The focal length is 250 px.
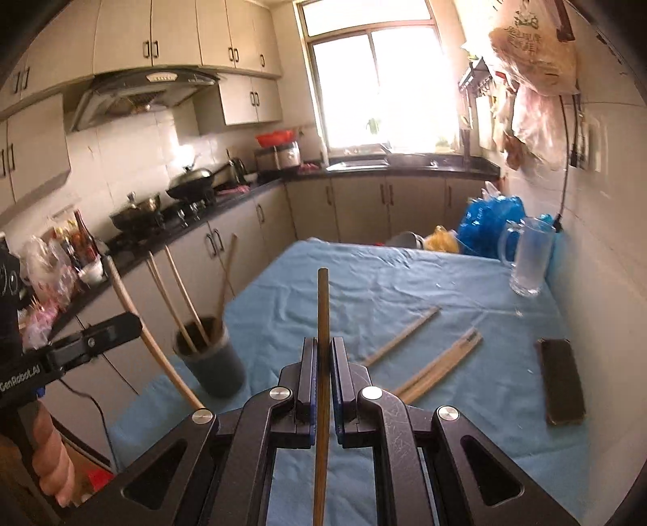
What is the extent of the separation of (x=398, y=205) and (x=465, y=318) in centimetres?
120.2

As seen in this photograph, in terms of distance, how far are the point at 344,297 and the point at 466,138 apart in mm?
1691

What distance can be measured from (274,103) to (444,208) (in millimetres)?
1663

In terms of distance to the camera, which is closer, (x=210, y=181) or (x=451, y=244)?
(x=451, y=244)

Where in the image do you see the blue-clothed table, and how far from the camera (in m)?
(364,283), 0.514 m

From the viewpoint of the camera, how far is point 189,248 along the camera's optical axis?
40.93 inches

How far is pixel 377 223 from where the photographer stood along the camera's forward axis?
1.564 metres

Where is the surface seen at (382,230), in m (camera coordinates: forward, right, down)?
(1.575, 0.419, -0.321)

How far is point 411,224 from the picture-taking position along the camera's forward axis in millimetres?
1461

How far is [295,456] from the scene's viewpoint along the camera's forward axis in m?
0.236

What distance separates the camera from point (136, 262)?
2.606 feet

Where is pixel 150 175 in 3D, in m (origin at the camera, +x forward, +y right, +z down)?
(1.214, -1.071, -0.659)

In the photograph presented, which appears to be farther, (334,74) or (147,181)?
(334,74)

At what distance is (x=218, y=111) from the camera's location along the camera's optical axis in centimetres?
131.3

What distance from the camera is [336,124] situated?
1.869m

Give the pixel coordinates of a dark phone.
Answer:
(560, 380)

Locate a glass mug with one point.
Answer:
(527, 259)

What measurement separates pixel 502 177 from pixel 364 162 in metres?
1.012

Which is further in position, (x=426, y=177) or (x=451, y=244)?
(x=426, y=177)

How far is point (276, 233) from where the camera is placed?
5.492ft
